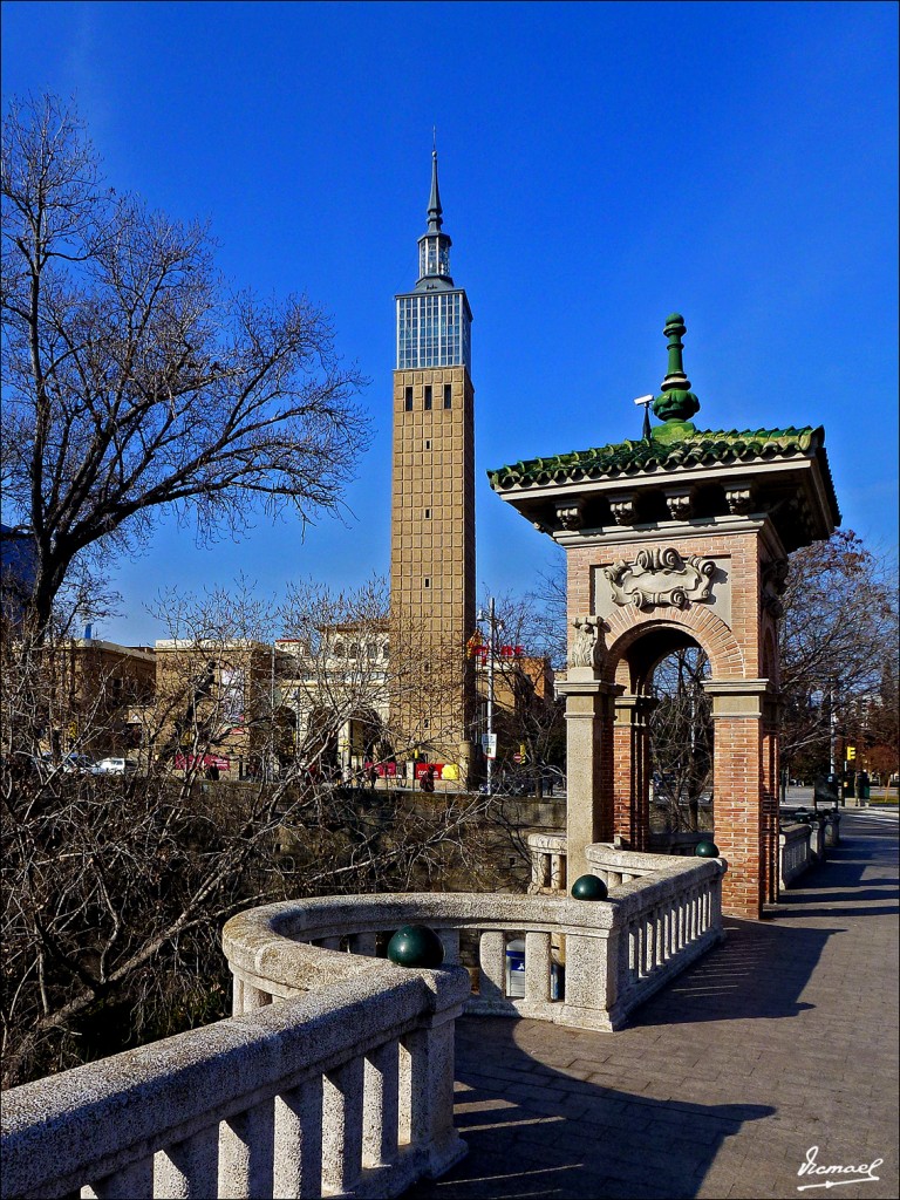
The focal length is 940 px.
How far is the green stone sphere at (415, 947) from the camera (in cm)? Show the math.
Edge pixels: (386, 949), (443, 949)
Actual size ≈ 24.7 cm
Size in pixels = 443 - 386 = 57 px
Depth = focal length × actual size / size in pixels = 940 × 24.7 / 57 = 407.3 cm
